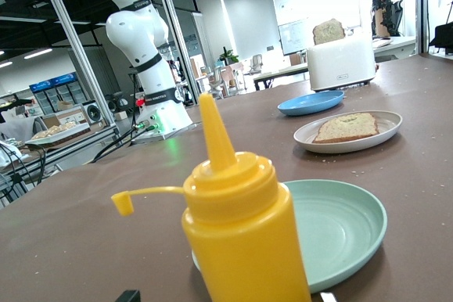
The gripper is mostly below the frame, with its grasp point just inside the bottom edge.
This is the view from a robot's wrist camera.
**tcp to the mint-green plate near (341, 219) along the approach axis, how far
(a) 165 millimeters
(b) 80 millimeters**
a

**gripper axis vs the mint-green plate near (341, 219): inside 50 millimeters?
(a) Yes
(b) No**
b

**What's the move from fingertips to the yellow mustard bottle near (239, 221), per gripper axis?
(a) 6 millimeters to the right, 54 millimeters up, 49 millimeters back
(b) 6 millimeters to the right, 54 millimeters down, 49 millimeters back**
a

